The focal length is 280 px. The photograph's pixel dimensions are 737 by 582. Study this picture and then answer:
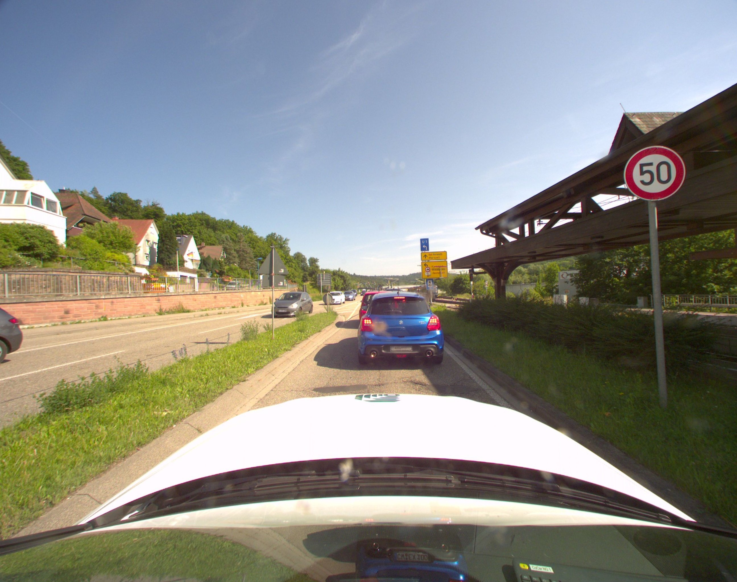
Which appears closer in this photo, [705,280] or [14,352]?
[14,352]

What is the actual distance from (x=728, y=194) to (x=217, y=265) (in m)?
69.1

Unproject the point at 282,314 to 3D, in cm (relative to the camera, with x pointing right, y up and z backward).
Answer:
(-530, -143, -1598)

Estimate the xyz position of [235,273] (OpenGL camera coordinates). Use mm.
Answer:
(-32936, 3668, -65728)

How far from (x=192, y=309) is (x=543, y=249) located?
21.5 metres

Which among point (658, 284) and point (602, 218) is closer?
point (602, 218)

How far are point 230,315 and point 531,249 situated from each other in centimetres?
1744

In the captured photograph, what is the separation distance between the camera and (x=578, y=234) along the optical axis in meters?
6.28

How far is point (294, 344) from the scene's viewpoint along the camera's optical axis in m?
6.98

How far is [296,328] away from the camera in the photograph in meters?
9.40

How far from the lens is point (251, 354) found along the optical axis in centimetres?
584

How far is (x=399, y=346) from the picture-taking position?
5.36 m

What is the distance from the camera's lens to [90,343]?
862 centimetres

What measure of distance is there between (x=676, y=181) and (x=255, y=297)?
2916 cm

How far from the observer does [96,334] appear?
10.2 meters

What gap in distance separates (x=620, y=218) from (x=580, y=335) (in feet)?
7.65

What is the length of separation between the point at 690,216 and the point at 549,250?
398cm

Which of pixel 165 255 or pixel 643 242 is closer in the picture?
pixel 643 242

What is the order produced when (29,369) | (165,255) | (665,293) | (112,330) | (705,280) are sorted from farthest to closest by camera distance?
(165,255) → (665,293) → (705,280) → (112,330) → (29,369)

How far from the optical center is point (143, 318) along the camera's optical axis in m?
15.1

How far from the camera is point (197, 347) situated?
7.72 m

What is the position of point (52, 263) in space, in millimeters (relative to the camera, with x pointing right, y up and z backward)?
(-21183, 1655, -18167)

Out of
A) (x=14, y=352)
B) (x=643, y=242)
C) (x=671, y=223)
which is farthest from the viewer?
(x=643, y=242)
